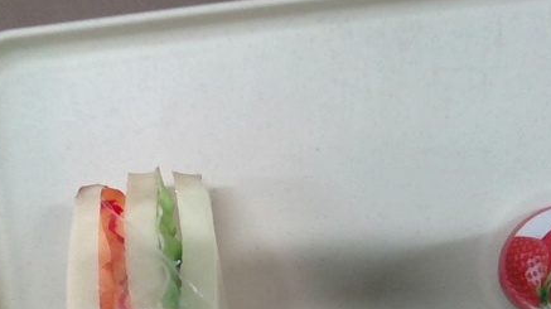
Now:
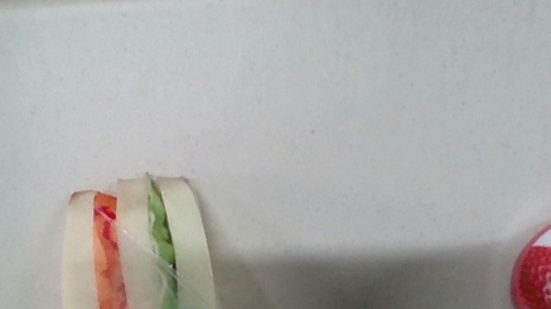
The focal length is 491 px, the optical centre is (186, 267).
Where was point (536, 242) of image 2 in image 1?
[517, 233]
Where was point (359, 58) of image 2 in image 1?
[354, 83]
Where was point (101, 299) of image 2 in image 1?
moved
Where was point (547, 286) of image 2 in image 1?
[529, 271]
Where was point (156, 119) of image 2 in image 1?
[179, 147]
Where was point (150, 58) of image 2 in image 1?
[171, 94]
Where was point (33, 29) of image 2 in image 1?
[65, 75]
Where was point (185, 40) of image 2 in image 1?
[201, 77]
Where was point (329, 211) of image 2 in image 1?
[336, 217]
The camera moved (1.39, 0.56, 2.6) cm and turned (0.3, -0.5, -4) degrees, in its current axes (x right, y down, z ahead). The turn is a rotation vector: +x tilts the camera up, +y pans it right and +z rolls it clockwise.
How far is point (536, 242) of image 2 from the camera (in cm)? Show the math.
Match in image 1: (517, 233)
Lens distortion: small
Corrected for the turn = (517, 233) rotated by (-0.3, 0.5, 4) degrees = (525, 259)
Shift in y = 259 − 242 = 17 px
Pixels from centre = 259 − 267 = -8 px
Depth = (focal length × move down − pixels from centre × move ahead) ÷ shift = (491 × 0.56 − (-8) × 2.6) ÷ 17 = (274.96 − (-20.8)) ÷ 17 = 295.76 ÷ 17 = 17.4 cm
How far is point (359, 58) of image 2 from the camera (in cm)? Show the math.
Match in image 1: (354, 83)
Lens distortion: small
Corrected for the turn = (354, 83) rotated by (-0.3, 0.5, 4) degrees = (371, 98)
Shift in y = 98 − 58 = 40 px
Pixels from centre = 98 − 267 = -169 px
Depth = (focal length × move down − pixels from centre × move ahead) ÷ shift = (491 × 0.56 − (-169) × 2.6) ÷ 40 = (274.96 − (-439.4)) ÷ 40 = 714.36 ÷ 40 = 17.9 cm
